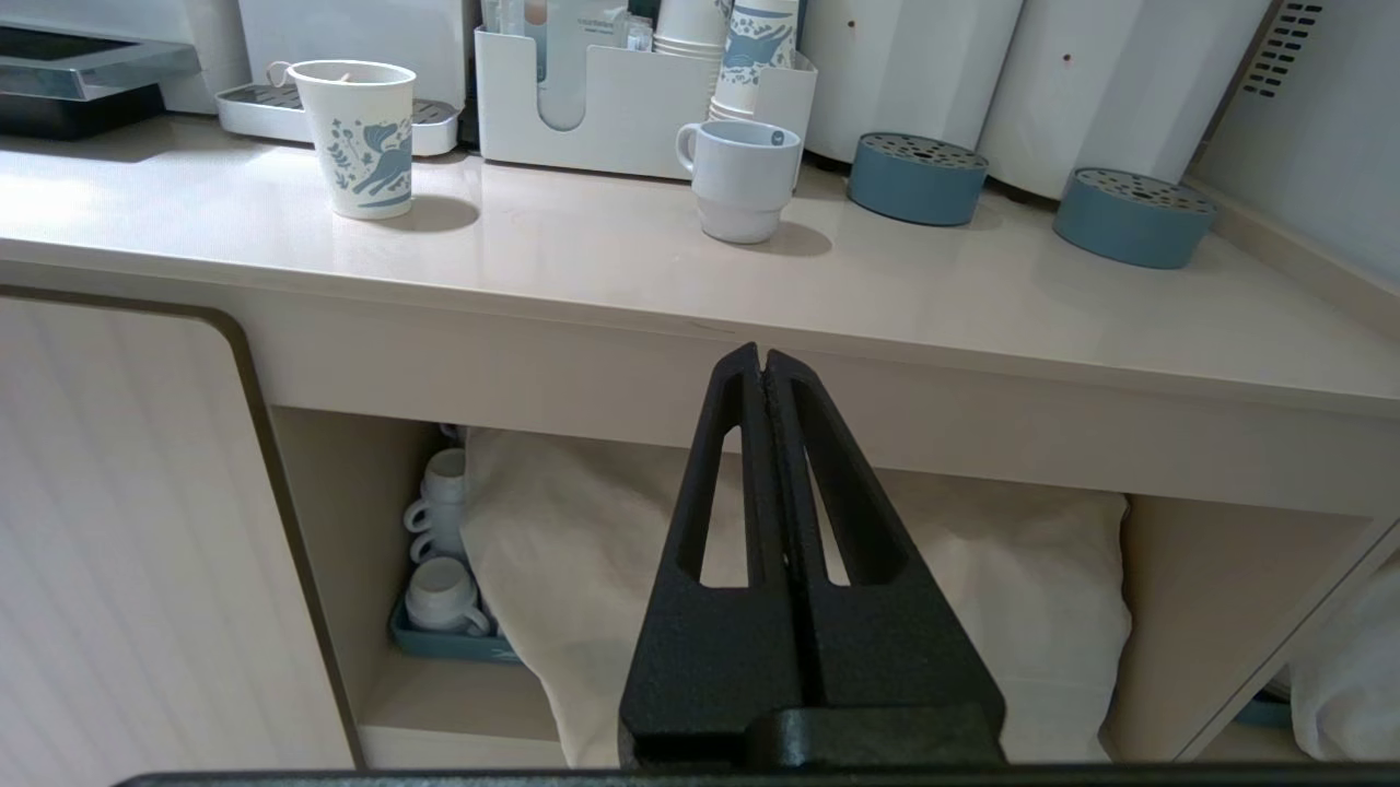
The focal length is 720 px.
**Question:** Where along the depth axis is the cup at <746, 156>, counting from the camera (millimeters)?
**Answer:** roughly 489 mm

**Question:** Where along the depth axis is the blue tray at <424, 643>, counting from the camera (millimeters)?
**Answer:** roughly 751 mm

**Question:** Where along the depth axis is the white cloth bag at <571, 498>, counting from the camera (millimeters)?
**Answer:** roughly 724 mm

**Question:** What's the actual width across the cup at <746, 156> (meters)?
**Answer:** roughly 0.073 m

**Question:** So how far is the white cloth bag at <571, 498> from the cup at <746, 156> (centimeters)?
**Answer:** roughly 39.0 cm

